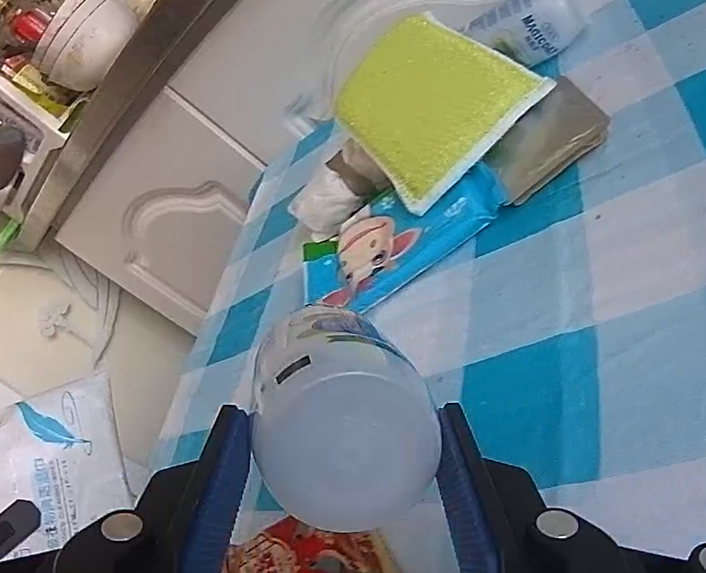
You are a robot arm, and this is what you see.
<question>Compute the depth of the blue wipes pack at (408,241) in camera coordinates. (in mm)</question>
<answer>268 millimetres</answer>
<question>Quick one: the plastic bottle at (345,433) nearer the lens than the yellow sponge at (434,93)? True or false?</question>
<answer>true</answer>
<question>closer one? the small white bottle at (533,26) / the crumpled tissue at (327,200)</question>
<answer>the small white bottle</answer>
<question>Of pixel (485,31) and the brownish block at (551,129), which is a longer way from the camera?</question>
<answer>pixel (485,31)</answer>
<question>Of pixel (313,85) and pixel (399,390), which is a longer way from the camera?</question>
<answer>pixel (313,85)</answer>
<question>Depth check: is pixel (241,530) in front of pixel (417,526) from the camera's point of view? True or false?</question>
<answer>false</answer>
